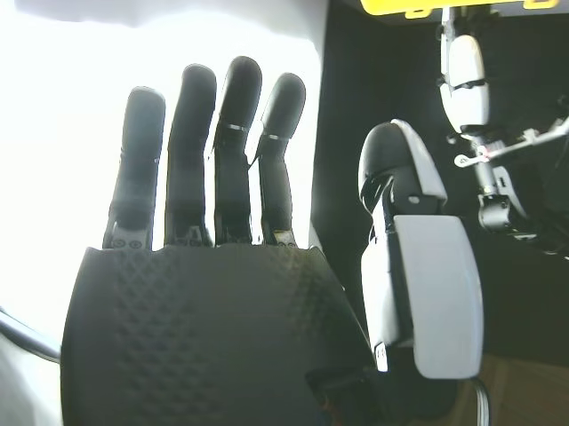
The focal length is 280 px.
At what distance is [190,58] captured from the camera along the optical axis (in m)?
0.389

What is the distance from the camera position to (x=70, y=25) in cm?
27.6

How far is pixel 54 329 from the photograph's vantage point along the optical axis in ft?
1.063
